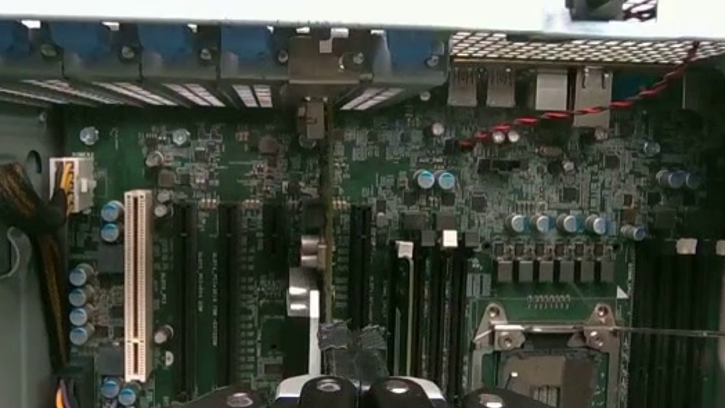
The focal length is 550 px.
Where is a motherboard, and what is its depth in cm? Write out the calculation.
Pixel: (464, 260)
Endpoints: (70, 264), (635, 257)
Size in the image = sqrt((635 - 70)^2 + (264 - 257)^2) = 565 px
Physical size ≈ 27.5 cm
Depth = focal length * physical size / size in the image = 550 * 27.5 / 565 = 26.8 cm
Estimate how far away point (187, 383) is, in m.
0.258
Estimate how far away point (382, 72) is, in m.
0.149
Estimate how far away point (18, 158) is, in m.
0.219
